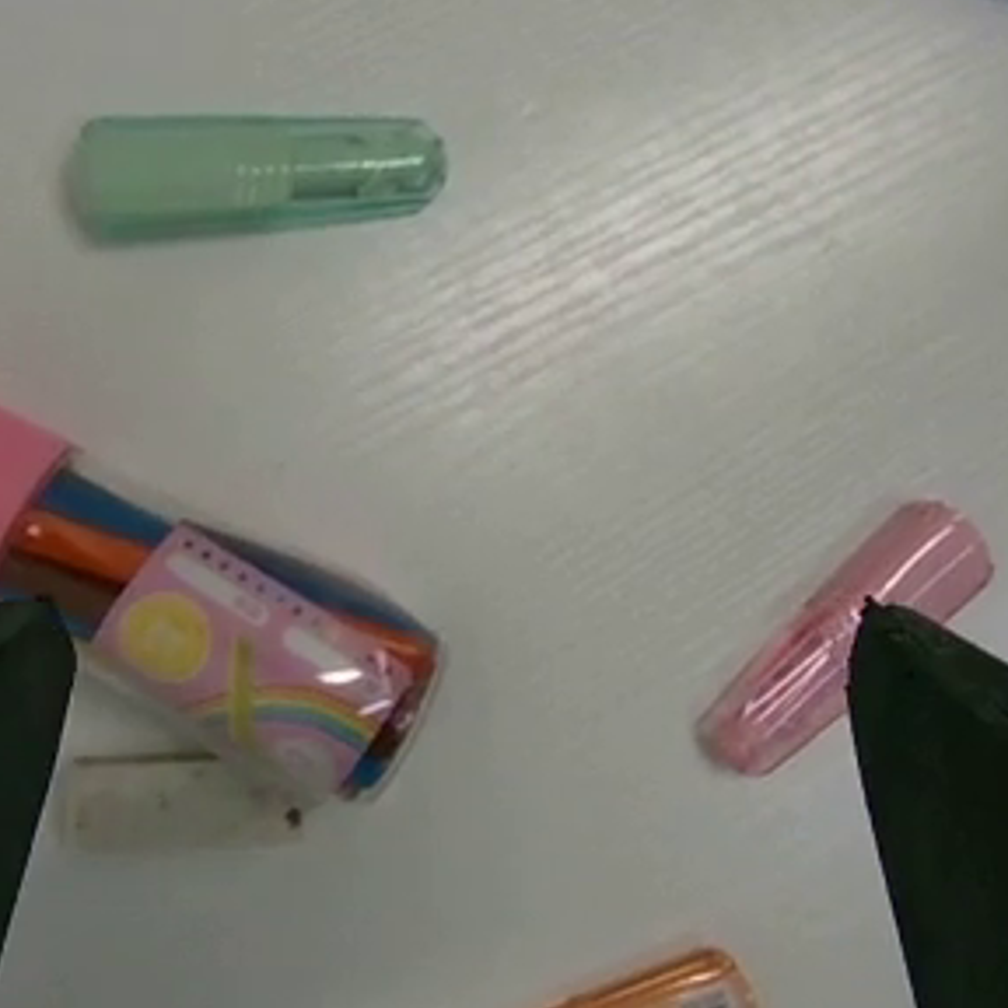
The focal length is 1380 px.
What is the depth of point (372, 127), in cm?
32.6
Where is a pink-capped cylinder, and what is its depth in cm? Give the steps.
Position in the image: (288, 670)
Opposite edges: (91, 666), (173, 508)
Apparent size = sqrt((173 - 91)^2 + (666 - 508)^2) = 178 px
Actual size ≈ 3.7 cm
Distance from the camera = focal length * actual size / apparent size = 1380 * 3.7 / 178 = 28.7 cm
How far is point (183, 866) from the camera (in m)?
0.32
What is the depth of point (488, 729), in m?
0.34
